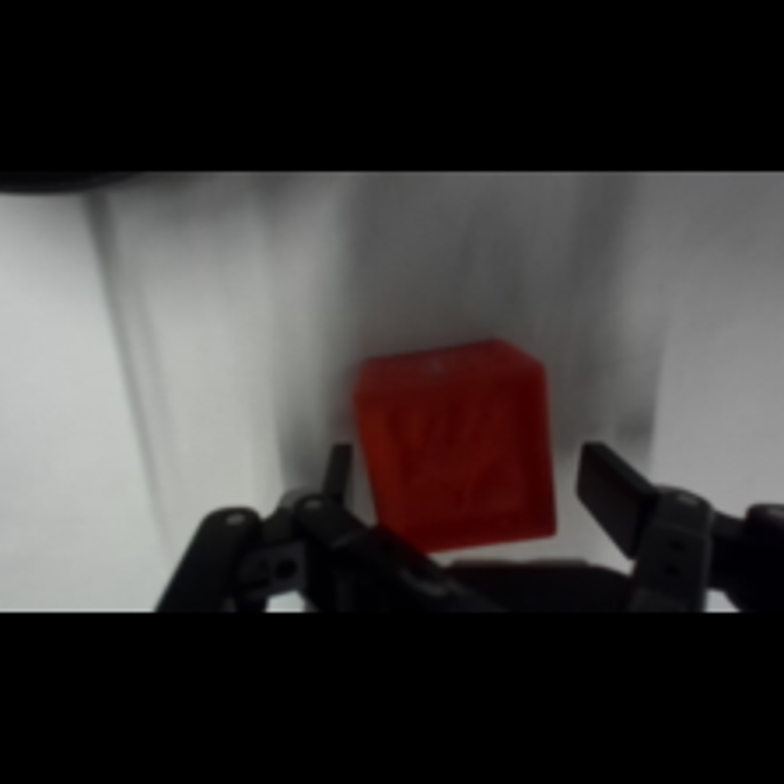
Operator: The red cube — depth? (Unit: centimetres) Use a full sentence.
Robot: In camera coordinates, the red cube has a depth of 13.4 cm.
Operator: How wide is the red cube where the fingers would close on it? (Unit: centimetres) Use a full sentence.
Robot: The span of the red cube from edge to edge is 5.6 cm.
